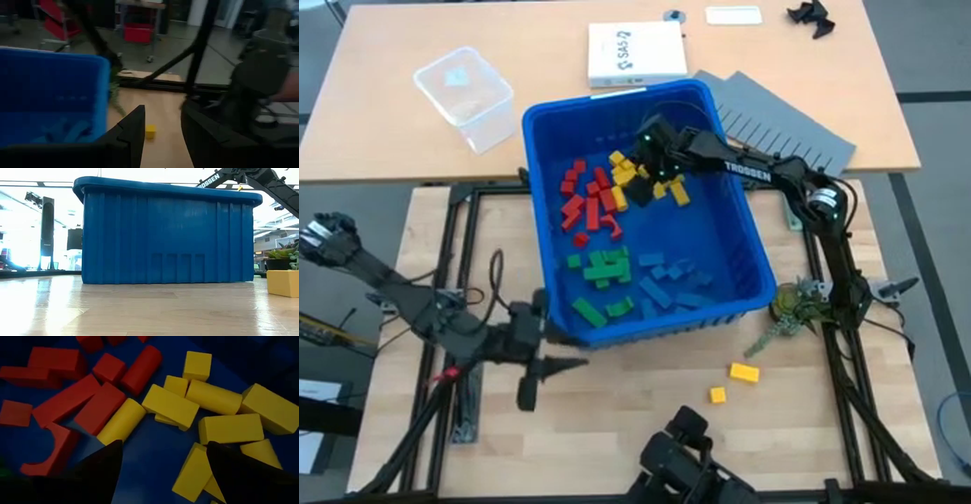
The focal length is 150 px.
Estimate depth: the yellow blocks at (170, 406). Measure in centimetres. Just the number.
17.5
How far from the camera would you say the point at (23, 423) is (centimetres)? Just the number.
20.3
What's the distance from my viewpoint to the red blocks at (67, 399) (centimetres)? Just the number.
19.1
